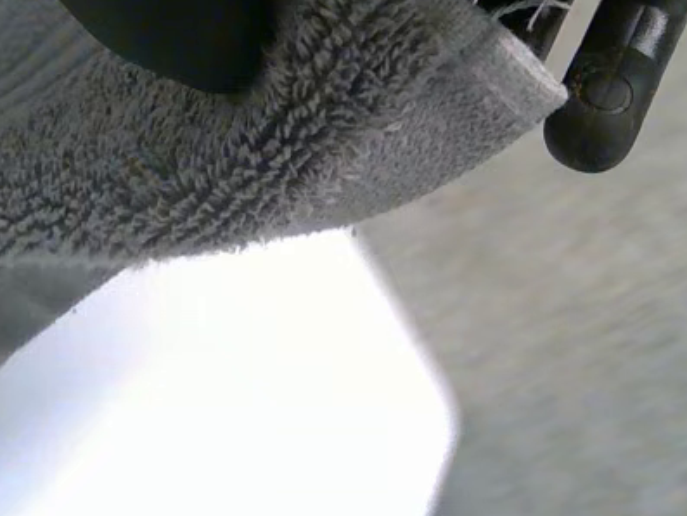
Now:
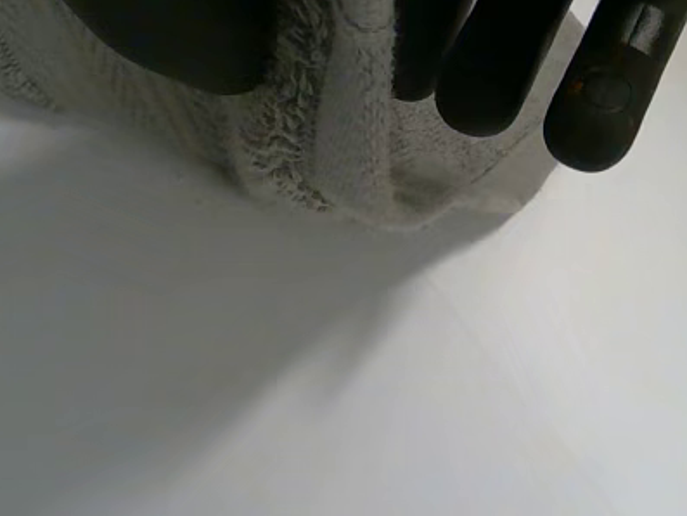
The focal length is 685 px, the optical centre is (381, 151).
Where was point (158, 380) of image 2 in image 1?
out of view
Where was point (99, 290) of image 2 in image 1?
out of view
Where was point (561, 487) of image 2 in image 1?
out of view
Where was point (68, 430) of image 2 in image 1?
out of view
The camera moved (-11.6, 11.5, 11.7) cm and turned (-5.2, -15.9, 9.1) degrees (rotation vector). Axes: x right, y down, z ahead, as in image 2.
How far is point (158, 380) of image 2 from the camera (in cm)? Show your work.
Same point in image 1: out of view, so can't triangulate
Depth by eye ≈ 14.9 cm
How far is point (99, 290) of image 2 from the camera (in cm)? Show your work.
Same point in image 1: out of view, so can't triangulate
Depth by eye ≈ 15.3 cm
